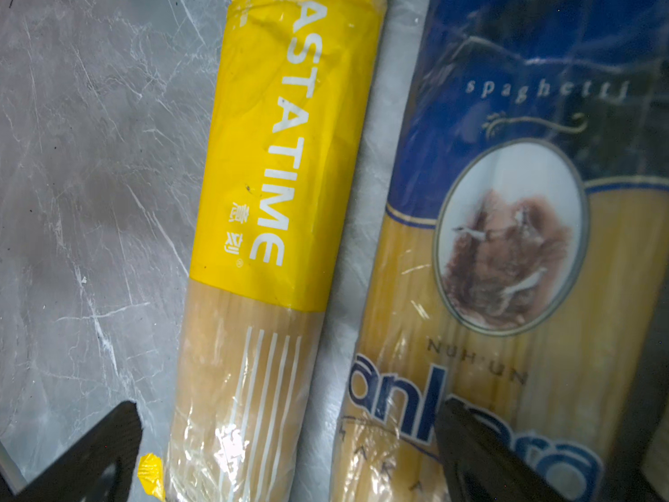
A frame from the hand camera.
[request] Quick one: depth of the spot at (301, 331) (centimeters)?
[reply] approx. 13.0 cm
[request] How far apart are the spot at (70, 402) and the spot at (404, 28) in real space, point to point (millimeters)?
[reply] approx. 352 mm
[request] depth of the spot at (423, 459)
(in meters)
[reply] approx. 0.103 m
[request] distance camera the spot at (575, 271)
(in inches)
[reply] approx. 3.8 in
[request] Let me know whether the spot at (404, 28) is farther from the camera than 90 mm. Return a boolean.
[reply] true
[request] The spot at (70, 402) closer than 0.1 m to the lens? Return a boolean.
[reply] false
